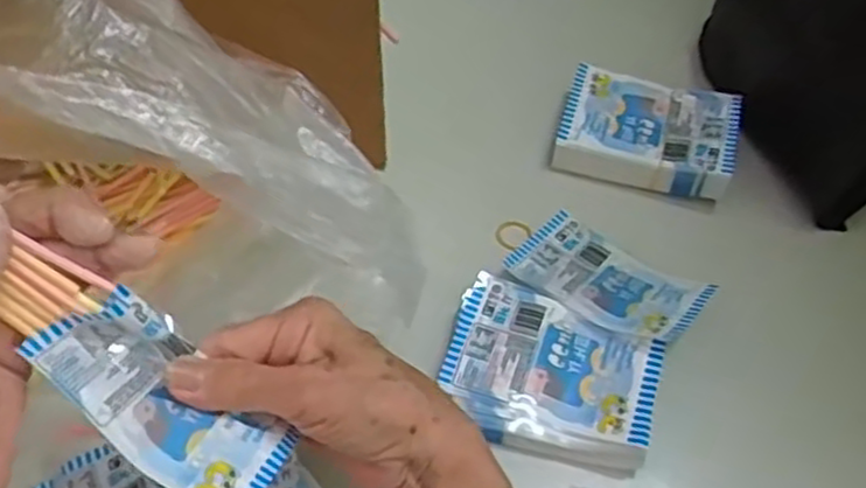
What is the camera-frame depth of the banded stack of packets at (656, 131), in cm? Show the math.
Edges: (560, 115), (736, 153)
Actual size parallel to the image plane ≈ 11.2 cm
Size in the image = √((736 − 560)² + (153 − 115)²) = 180 px
Focal length ≈ 810 px
Depth = focal length × actual size / size in the image = 810 × 11.2 / 180 = 50.4 cm
